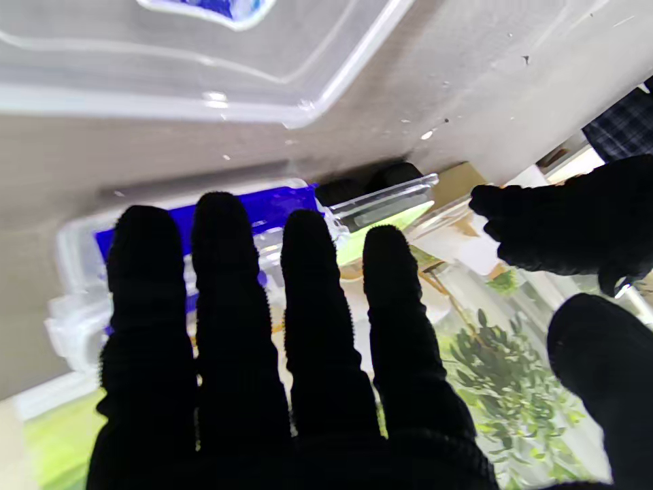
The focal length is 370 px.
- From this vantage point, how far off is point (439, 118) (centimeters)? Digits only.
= 38.8
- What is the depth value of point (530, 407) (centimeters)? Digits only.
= 74.1
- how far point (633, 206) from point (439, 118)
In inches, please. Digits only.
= 7.2
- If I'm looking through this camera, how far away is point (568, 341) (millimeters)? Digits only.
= 97
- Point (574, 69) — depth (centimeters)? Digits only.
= 49.5
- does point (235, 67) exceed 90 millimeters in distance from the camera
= Yes
